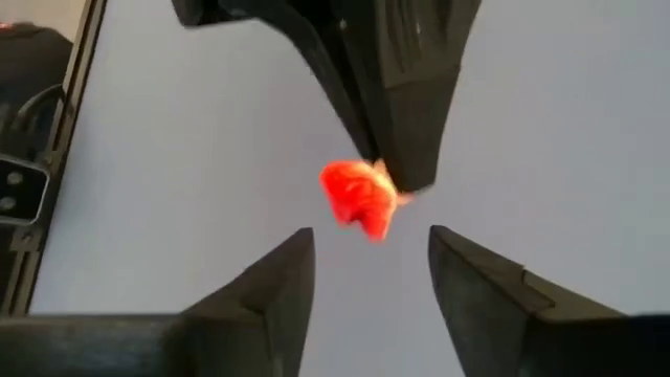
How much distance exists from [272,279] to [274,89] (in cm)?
21.5

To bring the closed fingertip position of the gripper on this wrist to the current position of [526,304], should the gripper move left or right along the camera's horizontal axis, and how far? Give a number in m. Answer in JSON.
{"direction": "right", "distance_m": 0.023}

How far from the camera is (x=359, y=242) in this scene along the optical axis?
22.5cm

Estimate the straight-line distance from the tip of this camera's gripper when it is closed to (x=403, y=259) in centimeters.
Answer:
11.7

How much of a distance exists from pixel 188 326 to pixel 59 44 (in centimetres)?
37.9

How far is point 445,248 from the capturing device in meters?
0.090

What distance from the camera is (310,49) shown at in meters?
0.099

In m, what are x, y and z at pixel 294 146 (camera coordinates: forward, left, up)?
(0.248, 0.030, 0.032)

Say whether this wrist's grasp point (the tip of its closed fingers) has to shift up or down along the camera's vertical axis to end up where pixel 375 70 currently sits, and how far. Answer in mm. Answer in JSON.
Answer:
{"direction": "up", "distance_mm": 48}

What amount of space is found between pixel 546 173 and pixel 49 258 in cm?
35.9

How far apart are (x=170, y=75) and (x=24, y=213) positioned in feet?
0.473

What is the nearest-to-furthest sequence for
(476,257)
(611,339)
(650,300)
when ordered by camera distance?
(611,339) → (476,257) → (650,300)

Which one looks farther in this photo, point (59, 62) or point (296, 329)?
point (59, 62)

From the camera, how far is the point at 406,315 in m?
0.210

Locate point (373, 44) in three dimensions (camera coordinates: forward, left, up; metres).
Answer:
(0.080, -0.009, 0.034)

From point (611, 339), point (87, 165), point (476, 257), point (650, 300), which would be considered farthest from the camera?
point (87, 165)

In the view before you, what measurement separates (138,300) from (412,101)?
23.8 cm

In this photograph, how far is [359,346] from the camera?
0.210 m

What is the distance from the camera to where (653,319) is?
3.6cm

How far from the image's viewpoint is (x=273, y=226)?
0.236 meters

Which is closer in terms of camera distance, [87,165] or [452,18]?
[452,18]

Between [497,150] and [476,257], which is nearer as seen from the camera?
[476,257]

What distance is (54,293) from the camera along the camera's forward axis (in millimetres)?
248

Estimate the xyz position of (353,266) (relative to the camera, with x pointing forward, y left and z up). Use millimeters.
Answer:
(222, -11, -49)

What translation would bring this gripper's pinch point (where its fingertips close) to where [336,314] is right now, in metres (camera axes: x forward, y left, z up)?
(0.107, 0.010, -0.060)

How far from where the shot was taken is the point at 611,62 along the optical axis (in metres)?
0.230

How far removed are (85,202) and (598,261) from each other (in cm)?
35.7
